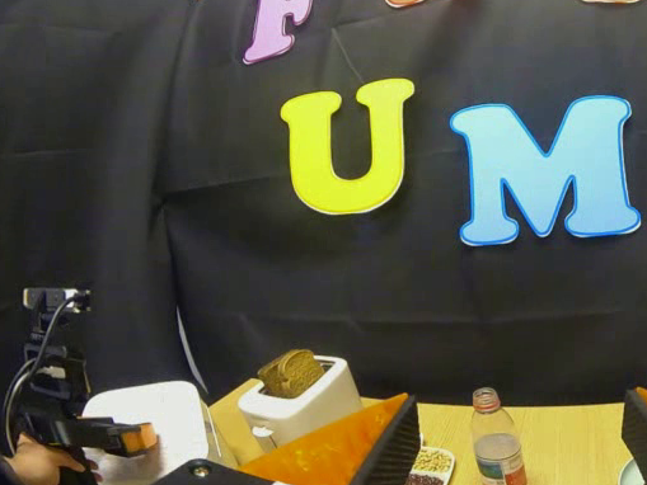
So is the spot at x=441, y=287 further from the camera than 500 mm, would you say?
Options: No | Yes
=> Yes
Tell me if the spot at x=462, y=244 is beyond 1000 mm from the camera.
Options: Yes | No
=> No
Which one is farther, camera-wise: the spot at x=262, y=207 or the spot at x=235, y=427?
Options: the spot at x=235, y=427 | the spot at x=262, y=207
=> the spot at x=262, y=207
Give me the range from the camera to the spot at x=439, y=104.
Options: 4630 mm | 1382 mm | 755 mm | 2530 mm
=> 755 mm
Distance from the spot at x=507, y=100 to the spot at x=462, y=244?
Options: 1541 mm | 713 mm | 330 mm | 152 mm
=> 330 mm
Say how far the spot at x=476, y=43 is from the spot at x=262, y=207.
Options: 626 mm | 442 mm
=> 626 mm
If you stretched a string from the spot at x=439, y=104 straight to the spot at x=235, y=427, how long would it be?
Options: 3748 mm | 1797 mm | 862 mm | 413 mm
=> 862 mm
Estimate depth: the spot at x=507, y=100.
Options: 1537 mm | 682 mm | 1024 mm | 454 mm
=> 682 mm
